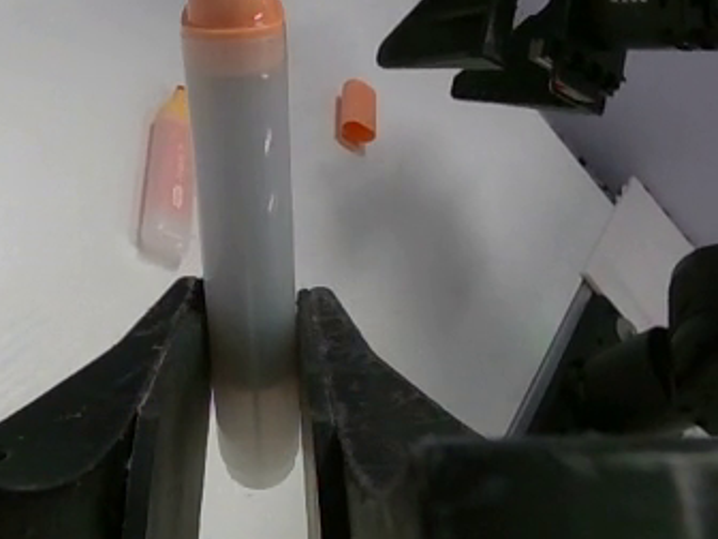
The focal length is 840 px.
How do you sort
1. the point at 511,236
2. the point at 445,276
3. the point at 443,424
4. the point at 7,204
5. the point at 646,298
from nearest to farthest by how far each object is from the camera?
the point at 443,424, the point at 7,204, the point at 445,276, the point at 511,236, the point at 646,298

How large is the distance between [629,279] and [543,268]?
10.7cm

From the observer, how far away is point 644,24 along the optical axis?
376mm

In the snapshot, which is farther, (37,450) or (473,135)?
(473,135)

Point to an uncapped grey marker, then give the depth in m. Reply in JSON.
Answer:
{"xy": [240, 197], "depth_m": 0.116}

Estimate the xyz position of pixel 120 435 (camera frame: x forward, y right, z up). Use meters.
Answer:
(0.080, -0.023, -0.016)

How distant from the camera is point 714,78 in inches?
27.70

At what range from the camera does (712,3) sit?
354mm

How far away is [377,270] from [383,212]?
0.151ft

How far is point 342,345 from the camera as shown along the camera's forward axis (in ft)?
0.362

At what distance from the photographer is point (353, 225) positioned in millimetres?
484

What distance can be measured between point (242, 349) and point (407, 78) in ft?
1.651

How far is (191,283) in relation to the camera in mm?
138

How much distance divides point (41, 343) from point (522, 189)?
414 mm

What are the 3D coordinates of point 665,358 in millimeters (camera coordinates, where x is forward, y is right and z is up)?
(492, 172, -49)

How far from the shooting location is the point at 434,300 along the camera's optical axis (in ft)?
1.650

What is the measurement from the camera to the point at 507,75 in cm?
47.2

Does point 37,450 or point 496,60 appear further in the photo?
point 496,60
